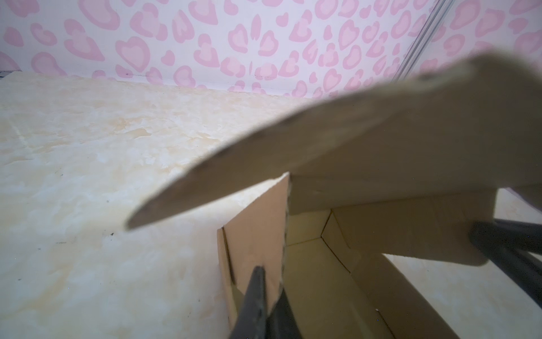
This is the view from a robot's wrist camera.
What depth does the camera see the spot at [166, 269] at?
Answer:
The camera is 20.4 cm from the spot at [166, 269].
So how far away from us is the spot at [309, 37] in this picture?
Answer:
The spot at [309, 37] sits about 57.6 cm away.
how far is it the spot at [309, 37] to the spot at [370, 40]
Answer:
They're about 23.3 cm apart.
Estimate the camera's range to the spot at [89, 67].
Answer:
47.3 cm or so.
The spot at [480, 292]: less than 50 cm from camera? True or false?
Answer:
True.
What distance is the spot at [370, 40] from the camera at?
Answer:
Somewhere near 63.8 cm.
